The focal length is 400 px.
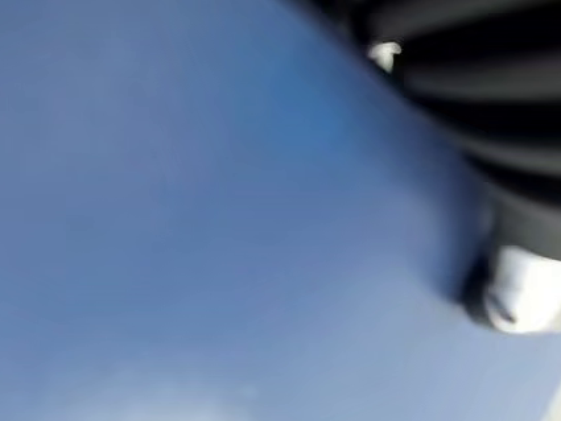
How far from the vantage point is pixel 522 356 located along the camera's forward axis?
0.107 m

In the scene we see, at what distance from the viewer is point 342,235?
70 mm

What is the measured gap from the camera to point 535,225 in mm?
64

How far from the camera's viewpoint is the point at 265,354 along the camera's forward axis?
0.066 m

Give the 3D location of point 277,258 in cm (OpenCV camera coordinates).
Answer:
(0.0, 0.8, 6.5)

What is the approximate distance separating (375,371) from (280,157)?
0.049 m

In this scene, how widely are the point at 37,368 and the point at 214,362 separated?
0.074 ft

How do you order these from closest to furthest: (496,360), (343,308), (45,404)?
(45,404) < (343,308) < (496,360)

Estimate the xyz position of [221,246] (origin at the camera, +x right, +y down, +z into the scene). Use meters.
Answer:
(-0.009, 0.005, 0.061)

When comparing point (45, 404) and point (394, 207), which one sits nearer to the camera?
point (45, 404)

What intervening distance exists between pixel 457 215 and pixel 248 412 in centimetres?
5.7

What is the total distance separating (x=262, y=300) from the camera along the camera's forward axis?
0.065 metres

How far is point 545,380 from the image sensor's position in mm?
115

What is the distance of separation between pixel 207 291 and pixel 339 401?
3.7 cm

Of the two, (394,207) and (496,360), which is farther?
(496,360)

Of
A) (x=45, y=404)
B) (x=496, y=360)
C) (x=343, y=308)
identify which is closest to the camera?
(x=45, y=404)

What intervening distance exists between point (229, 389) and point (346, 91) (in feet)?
0.169

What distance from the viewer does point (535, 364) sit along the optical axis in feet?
0.363

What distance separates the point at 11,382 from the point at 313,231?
4.5cm

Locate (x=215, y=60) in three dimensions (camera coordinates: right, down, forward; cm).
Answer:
(-0.8, -1.9, 5.5)

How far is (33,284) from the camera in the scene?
0.051 metres

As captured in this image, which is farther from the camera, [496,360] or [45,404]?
[496,360]

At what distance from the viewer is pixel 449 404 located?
0.096m
